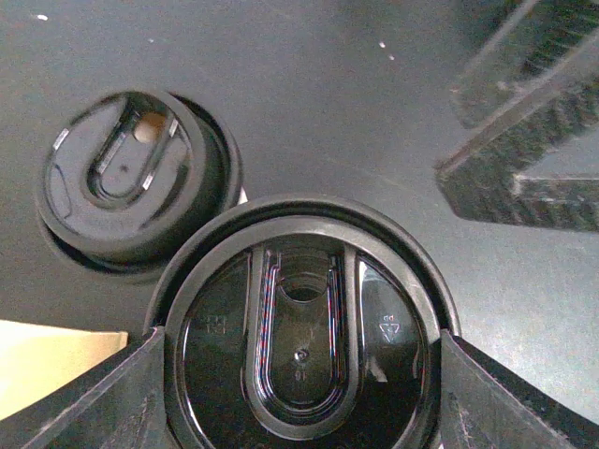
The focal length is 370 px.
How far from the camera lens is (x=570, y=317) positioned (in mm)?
229

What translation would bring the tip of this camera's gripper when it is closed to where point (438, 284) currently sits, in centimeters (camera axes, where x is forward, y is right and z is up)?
(0.4, 3.7, 1.7)

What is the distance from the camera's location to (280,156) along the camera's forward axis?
27.4 centimetres

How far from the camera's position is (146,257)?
0.457ft

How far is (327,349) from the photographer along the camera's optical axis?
0.093m

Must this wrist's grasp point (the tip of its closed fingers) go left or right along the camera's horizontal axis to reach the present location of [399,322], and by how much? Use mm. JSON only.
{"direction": "right", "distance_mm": 24}

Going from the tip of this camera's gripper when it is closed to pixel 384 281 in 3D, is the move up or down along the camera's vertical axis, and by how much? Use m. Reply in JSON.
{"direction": "up", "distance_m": 0.019}

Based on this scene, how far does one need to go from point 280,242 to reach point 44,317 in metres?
0.243

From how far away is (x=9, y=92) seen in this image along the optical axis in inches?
12.16

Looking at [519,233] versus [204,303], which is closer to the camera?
[204,303]

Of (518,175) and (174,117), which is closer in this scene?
(518,175)

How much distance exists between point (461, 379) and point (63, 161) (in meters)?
0.157

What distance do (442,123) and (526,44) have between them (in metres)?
0.180

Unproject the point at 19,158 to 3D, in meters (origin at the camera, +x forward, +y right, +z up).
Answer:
(0.290, -0.226, 0.055)

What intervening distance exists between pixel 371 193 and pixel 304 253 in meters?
0.172

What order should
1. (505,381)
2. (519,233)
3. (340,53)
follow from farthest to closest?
(340,53)
(519,233)
(505,381)

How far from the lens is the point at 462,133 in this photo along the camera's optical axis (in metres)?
0.268

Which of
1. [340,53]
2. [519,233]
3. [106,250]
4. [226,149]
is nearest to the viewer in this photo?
[106,250]

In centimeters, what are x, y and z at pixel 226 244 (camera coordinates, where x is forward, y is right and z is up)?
(9.5, -1.9, -0.5)

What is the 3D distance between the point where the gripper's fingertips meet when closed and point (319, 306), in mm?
13

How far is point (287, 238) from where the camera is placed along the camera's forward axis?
9.6 centimetres

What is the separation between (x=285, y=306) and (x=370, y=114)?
0.715 feet

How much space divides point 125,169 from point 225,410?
102 mm

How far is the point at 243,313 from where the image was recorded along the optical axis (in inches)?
3.64

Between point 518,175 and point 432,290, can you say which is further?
point 432,290

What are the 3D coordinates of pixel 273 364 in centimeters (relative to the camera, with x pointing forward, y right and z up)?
(9.1, -0.7, -3.4)

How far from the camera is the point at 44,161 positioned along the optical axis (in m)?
0.146
